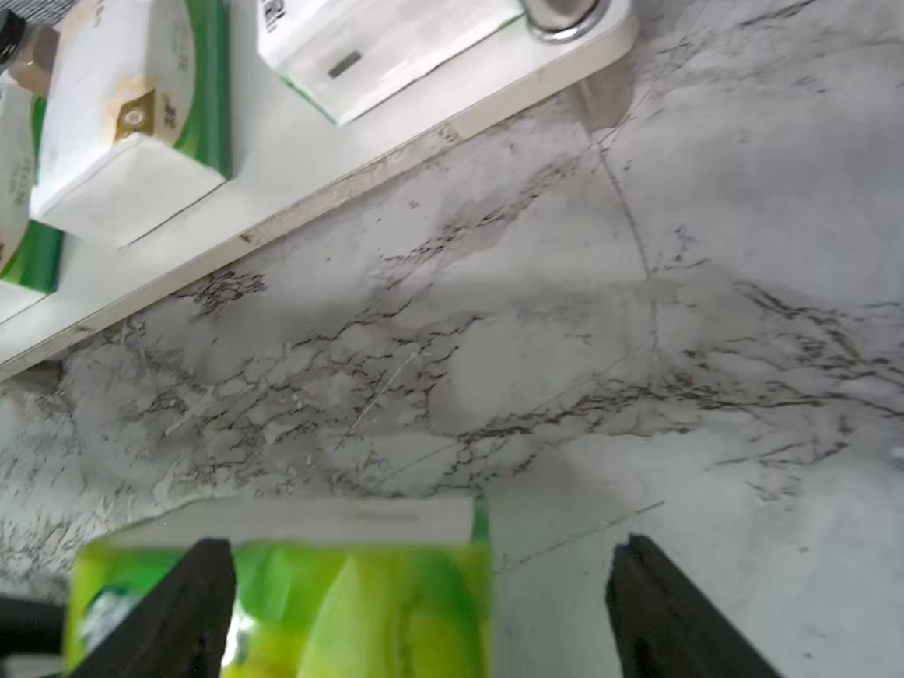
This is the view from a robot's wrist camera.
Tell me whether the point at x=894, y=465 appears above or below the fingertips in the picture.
above
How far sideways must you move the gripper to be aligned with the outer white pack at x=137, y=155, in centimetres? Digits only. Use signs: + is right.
-13.2
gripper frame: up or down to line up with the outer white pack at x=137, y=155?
up
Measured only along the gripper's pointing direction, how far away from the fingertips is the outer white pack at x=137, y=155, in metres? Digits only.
0.175
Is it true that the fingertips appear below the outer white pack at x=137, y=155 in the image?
yes
